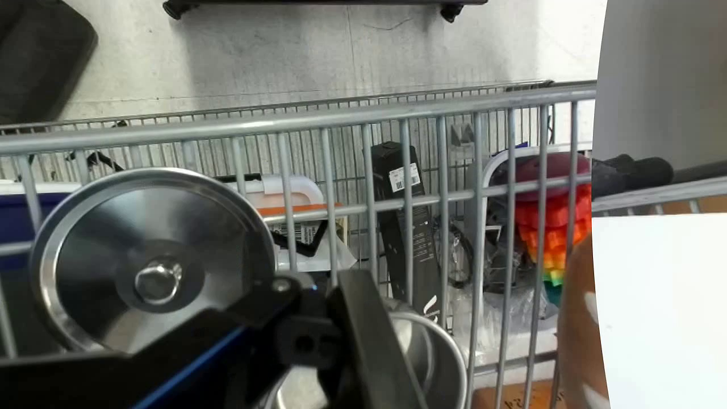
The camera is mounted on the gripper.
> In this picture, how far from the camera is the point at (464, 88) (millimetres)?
818 mm.
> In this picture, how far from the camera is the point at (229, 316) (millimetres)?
101 mm.
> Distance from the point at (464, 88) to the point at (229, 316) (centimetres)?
79.6 cm.
